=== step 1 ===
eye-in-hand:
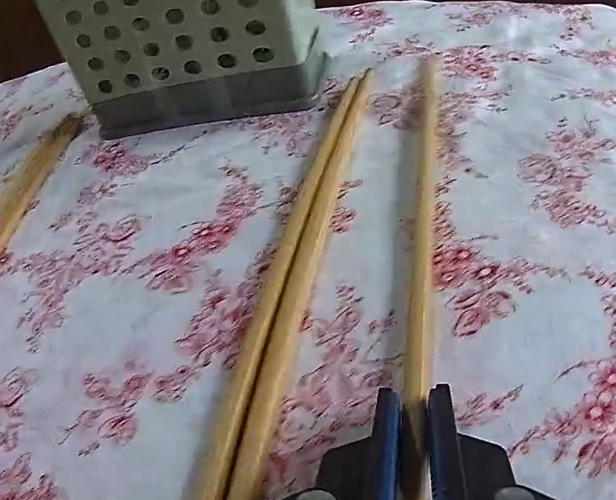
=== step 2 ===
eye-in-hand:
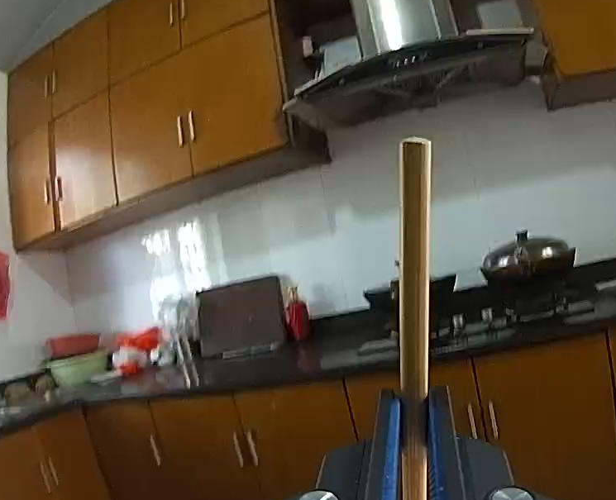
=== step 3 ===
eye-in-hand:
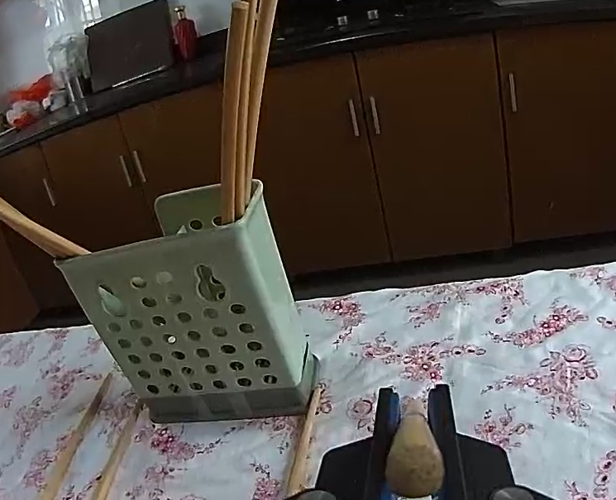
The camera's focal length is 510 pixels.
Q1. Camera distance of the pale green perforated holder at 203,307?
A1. It's 292 mm away.

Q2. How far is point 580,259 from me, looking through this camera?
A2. Estimated at 1402 mm.

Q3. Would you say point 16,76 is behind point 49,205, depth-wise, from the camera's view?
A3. Yep

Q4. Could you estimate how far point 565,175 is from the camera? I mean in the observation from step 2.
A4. Estimated at 1721 mm.

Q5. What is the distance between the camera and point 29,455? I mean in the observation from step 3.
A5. The depth is 353 mm.

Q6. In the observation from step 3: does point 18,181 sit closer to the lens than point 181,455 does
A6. Nope

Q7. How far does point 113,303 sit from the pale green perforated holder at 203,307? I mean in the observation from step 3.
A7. 62 mm or so.

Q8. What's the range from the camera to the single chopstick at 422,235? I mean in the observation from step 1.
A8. 166 mm.

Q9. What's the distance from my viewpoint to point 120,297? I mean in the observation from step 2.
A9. Looks like 2511 mm.

